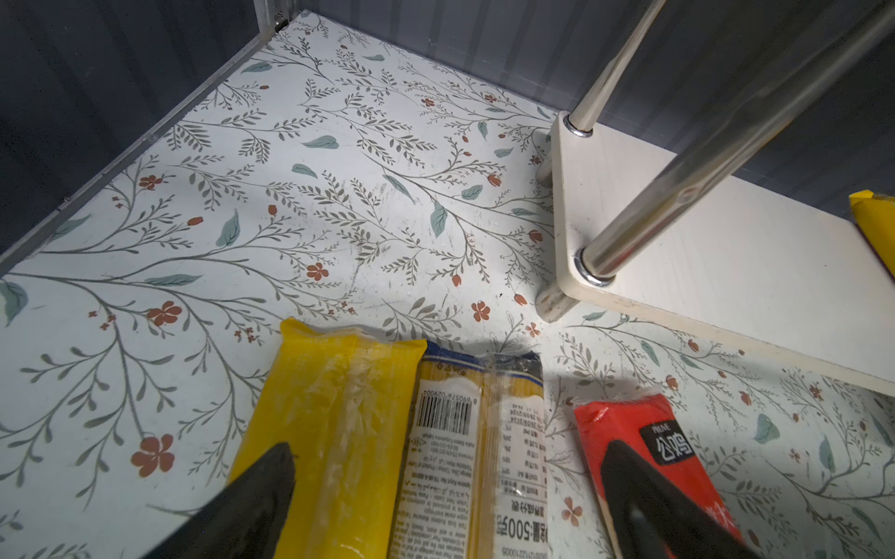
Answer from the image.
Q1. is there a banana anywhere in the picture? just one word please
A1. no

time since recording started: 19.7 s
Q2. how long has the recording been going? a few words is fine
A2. 19.7 s

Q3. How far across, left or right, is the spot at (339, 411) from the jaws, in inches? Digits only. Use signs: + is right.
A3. -2

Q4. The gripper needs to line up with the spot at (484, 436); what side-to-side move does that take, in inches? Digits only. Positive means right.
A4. 1

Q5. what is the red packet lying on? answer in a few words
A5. a floral-patterned surface

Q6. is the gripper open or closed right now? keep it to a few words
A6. it's open

